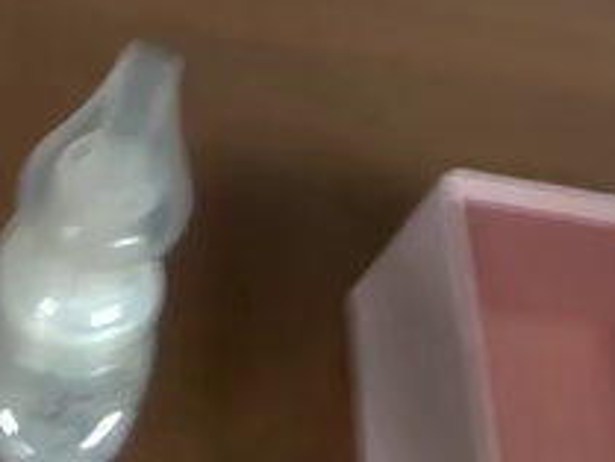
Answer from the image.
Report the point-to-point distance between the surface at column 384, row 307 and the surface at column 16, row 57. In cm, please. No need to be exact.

20

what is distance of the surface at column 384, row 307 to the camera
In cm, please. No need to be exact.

38

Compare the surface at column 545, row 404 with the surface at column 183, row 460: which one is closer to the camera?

surface at column 183, row 460

